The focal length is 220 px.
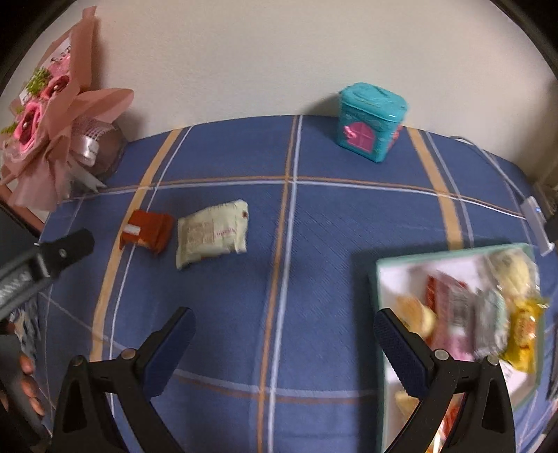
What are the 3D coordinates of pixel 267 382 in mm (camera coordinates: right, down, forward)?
(-13, 123, 163)

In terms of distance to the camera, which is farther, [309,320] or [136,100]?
[136,100]

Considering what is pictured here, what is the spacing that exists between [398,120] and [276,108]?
205 millimetres

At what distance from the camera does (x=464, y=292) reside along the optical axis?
0.135 meters

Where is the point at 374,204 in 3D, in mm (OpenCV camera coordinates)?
(106, -47, 229)

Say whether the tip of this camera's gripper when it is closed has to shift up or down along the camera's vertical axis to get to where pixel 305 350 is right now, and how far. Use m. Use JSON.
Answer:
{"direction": "down", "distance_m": 0.057}

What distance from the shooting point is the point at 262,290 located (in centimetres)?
19.9

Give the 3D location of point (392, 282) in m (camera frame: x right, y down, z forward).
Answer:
(0.107, 0.037, 0.188)

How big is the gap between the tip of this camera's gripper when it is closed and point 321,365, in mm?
86

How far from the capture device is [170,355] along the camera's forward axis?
0.236 ft

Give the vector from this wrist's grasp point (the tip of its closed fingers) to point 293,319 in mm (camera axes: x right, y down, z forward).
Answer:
(8, 31, 57)

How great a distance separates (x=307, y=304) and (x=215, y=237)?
111 mm

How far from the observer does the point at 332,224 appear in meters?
0.222

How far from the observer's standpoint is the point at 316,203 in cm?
23.4

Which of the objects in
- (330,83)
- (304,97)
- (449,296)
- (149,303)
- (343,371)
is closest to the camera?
(449,296)

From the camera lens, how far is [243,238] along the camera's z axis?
0.678 ft

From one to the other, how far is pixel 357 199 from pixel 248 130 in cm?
20.5

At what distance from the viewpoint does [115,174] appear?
12.08 inches

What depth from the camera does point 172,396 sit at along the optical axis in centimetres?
15.6

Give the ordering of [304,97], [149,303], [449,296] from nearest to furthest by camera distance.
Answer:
[449,296]
[149,303]
[304,97]

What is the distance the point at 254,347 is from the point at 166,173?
27.4 cm

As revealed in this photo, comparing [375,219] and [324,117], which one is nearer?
[375,219]

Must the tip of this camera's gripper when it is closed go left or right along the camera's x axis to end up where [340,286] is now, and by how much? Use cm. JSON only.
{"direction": "right", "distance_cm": 5.4}

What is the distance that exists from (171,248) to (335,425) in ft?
0.836

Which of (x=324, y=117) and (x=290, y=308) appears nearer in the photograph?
(x=290, y=308)

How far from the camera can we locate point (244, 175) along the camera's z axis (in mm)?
260

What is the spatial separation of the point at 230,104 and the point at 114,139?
258 mm
